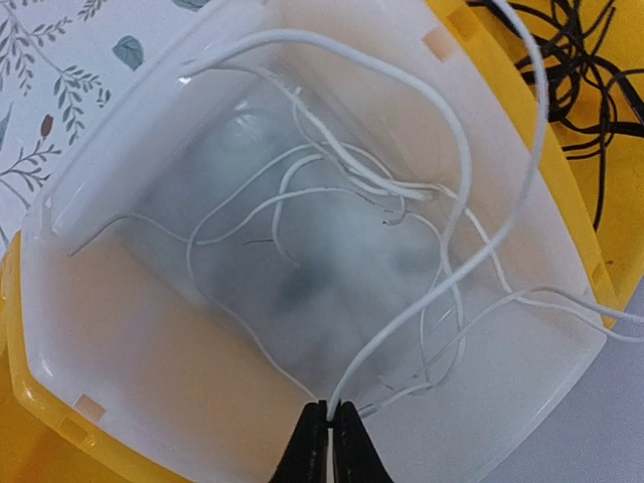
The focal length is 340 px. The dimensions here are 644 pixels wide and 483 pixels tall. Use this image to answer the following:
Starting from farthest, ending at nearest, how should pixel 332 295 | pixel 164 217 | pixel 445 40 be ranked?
pixel 332 295 → pixel 164 217 → pixel 445 40

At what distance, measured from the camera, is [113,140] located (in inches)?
3.22

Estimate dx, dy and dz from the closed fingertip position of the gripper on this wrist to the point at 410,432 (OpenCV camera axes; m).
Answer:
(0.031, 0.020, 0.019)

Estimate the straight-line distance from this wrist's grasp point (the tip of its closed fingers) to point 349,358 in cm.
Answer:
6.6

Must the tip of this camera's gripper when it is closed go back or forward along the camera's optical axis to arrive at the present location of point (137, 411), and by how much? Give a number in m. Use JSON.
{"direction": "back", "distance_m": 0.027}

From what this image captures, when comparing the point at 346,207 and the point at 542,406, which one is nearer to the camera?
the point at 542,406

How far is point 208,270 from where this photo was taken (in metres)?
0.135

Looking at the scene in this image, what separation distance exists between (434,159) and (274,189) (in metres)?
0.068

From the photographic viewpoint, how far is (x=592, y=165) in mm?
146

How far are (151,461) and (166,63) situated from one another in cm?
10.8

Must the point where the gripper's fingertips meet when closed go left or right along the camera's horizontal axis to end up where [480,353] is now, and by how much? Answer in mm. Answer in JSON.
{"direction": "right", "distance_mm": 55}

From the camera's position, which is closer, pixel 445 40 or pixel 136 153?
pixel 445 40

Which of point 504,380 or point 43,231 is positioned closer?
point 43,231

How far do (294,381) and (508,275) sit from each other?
107 mm

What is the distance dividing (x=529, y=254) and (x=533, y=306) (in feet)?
0.080

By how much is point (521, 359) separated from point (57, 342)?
13.8 centimetres

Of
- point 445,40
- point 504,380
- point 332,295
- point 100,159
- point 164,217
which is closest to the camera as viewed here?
point 445,40

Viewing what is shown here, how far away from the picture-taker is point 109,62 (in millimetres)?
110

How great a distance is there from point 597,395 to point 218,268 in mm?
284

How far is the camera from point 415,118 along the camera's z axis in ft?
0.270

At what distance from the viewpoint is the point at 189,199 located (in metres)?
0.128

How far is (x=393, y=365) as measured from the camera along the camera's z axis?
163 millimetres

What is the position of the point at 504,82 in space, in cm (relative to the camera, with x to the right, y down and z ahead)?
(4.2, -3.6, 6.6)

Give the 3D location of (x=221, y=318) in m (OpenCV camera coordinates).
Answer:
(-0.043, 0.034, 0.140)

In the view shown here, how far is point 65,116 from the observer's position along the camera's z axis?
11.0 centimetres

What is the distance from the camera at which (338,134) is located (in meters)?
0.133

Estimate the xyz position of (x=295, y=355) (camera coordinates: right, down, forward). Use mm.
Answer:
(-13, 53, 152)
